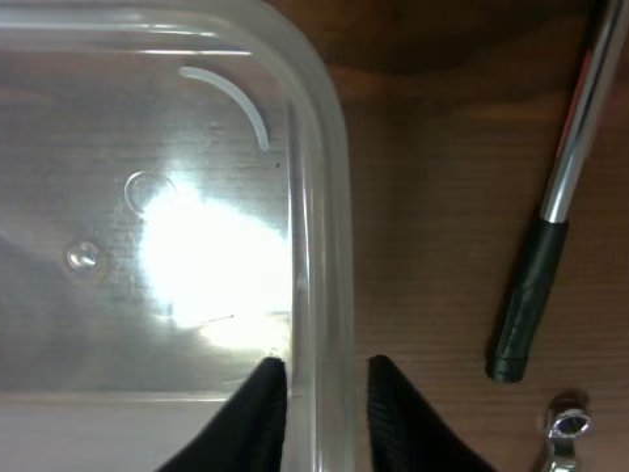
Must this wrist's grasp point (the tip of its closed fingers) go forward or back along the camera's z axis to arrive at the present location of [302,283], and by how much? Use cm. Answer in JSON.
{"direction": "forward", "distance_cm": 8.4}

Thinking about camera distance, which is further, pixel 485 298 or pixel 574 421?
pixel 574 421

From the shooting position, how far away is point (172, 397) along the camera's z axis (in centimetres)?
21.1

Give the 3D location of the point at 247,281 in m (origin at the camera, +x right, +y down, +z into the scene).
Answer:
(-0.028, 0.019, 0.179)

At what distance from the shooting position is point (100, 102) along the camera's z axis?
0.15 metres

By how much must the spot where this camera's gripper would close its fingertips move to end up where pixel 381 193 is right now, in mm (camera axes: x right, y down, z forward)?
(25, -51, 67)

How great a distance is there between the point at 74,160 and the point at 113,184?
0.02 m

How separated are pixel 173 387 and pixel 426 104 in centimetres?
17.2

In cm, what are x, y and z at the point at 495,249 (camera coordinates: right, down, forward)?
(7.4, 0.6, 17.3)

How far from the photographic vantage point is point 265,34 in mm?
136

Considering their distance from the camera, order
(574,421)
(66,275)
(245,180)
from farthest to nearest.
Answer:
1. (574,421)
2. (66,275)
3. (245,180)

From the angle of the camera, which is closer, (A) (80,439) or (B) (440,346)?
(B) (440,346)

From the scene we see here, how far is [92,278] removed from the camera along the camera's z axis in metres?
0.18

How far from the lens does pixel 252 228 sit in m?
0.17

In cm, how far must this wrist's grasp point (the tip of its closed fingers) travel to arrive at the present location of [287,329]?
9.6

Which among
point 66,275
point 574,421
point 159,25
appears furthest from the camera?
point 574,421

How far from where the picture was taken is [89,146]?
0.506 ft

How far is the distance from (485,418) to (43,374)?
0.22m

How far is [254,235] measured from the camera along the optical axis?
0.555 ft

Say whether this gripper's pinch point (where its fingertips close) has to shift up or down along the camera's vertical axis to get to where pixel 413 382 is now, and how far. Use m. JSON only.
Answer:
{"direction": "down", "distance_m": 0.036}

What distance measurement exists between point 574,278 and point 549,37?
9.9 cm

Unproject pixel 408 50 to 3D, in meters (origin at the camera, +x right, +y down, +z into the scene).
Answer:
(0.031, -0.061, 0.139)

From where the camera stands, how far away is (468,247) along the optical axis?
0.17 m

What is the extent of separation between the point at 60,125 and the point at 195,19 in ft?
0.20

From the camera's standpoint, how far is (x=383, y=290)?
18.2cm

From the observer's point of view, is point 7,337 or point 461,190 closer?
point 461,190

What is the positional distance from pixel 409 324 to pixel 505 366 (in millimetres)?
46
